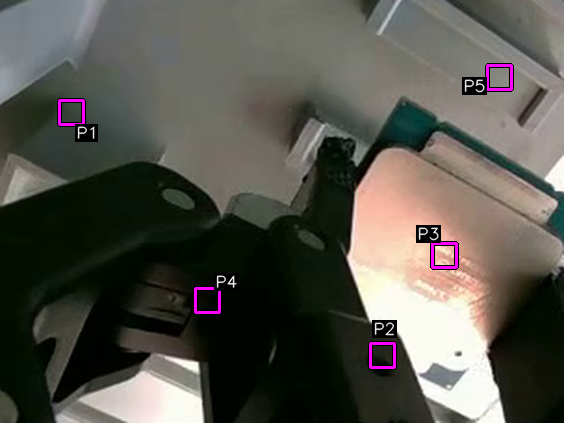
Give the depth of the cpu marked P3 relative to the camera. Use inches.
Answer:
5.6 in.
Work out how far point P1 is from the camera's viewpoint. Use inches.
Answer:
9.6 in.
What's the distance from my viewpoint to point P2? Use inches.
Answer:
3.4 in.
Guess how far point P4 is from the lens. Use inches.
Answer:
4.2 in.
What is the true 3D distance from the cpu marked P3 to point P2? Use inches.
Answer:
2.3 in.
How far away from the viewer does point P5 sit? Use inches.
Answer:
8.2 in.
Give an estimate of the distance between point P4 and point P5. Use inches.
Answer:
5.3 in.
